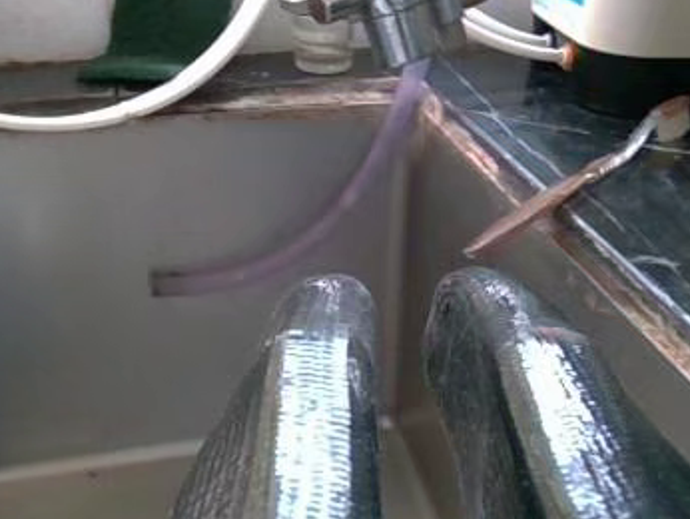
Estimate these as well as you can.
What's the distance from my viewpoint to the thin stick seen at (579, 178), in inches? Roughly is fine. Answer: It's roughly 11 in from the lens.
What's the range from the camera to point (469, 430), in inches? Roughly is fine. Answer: Around 3 in.
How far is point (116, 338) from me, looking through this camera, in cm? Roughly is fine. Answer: Maybe 44 cm.
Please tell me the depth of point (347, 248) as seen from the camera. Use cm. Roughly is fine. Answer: Around 44 cm.
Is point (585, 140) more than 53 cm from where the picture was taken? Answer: no
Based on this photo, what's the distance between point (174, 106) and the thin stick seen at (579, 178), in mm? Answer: Approximately 202 mm.
